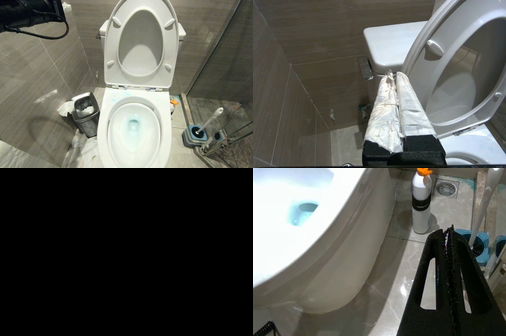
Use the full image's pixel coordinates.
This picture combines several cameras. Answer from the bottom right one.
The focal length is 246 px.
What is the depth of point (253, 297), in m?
0.355
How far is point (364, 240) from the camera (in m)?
0.686
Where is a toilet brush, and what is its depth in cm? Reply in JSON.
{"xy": [490, 189], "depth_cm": 47.6}
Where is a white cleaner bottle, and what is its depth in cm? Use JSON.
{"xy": [421, 200], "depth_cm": 71.1}
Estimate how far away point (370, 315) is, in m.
0.698
